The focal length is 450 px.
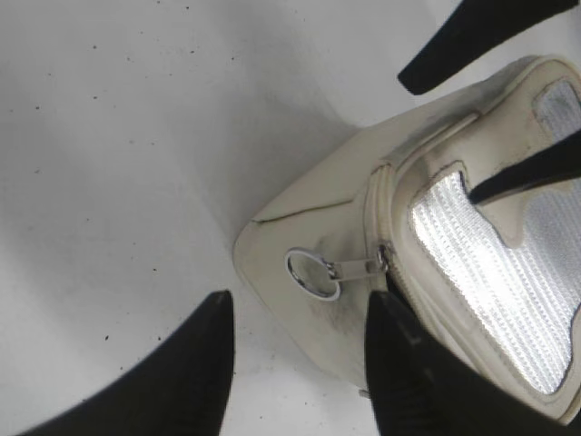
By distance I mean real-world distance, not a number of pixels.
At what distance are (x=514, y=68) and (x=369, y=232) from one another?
138 mm

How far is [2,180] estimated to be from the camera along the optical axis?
0.745ft

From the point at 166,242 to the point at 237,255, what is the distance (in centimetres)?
4.4

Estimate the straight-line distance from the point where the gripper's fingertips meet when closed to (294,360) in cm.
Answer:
18.7

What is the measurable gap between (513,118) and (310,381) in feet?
0.660

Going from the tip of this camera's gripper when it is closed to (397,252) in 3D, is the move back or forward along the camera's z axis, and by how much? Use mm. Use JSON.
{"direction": "forward", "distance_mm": 49}

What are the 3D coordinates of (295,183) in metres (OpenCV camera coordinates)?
(0.004, -0.014, 0.313)

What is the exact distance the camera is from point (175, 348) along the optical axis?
87 millimetres

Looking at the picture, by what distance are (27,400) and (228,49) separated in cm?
23.6

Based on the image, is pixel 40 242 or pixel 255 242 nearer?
pixel 40 242

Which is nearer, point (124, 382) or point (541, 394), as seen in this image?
point (124, 382)

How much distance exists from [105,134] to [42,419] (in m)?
0.150

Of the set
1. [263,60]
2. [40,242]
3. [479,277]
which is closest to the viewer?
[479,277]

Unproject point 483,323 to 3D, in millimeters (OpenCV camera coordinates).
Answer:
(80, 50, 187)

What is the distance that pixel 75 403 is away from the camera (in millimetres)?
226

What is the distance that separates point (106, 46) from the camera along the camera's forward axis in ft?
0.874

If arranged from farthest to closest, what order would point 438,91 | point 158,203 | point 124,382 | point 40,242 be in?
1. point 438,91
2. point 158,203
3. point 40,242
4. point 124,382

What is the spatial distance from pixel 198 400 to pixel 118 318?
0.181m

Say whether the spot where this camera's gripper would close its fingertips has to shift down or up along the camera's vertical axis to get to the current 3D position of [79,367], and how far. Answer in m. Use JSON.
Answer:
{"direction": "down", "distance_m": 0.048}

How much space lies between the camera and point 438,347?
8.9 centimetres

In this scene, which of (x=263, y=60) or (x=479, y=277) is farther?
(x=263, y=60)

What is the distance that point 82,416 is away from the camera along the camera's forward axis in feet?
0.214

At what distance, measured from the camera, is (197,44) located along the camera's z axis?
0.976 ft

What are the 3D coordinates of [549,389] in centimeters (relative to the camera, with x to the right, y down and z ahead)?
(11.4, 8.1, 19.7)

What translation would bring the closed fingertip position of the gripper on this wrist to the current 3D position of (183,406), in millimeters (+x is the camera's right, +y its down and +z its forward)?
(-20, -3, -49)

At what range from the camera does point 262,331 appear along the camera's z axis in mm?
286

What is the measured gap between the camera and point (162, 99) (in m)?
0.279
